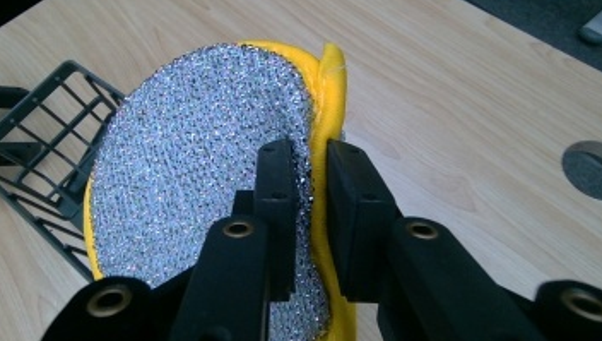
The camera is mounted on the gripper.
[INFO] 3D distance between point (486, 47) and point (24, 165) (inches): 16.1
[INFO] shallower of point (421, 86) and point (24, 165): point (24, 165)
[INFO] further back: point (342, 275) or point (289, 77): point (289, 77)
[INFO] d(point (185, 149), point (289, 77)) (inches): 1.6
